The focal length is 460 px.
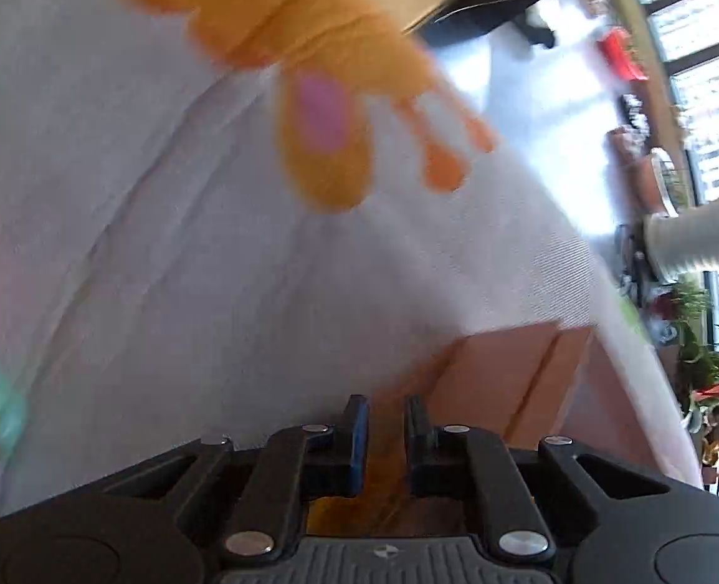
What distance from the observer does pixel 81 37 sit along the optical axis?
5.32 inches

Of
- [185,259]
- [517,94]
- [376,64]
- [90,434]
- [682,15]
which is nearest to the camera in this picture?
[90,434]

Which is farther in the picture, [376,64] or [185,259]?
[376,64]

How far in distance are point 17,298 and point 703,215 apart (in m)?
1.99

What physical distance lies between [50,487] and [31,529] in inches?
3.33

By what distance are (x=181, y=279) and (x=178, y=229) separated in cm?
1.8

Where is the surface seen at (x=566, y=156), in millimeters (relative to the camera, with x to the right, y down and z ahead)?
(713, -476, 1455)

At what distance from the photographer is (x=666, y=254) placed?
5.158 ft

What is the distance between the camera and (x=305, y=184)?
0.18 meters

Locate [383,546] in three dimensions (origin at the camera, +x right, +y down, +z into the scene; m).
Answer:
(0.003, 0.034, 0.055)

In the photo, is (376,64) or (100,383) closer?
(100,383)

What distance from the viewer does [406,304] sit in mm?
203

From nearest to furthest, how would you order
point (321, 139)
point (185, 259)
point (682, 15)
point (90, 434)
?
point (90, 434)
point (185, 259)
point (321, 139)
point (682, 15)

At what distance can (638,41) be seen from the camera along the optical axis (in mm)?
2236

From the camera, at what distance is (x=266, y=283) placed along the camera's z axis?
16.8 cm

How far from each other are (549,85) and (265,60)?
5.400ft

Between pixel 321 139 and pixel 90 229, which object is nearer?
pixel 90 229

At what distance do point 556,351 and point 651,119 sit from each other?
8.724 feet

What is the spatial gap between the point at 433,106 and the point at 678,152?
2422mm

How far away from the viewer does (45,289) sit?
0.12 meters

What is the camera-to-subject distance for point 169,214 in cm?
15.1

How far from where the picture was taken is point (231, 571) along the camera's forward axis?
5.0 cm

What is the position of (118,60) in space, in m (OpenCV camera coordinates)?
(-0.093, -0.088, 0.144)
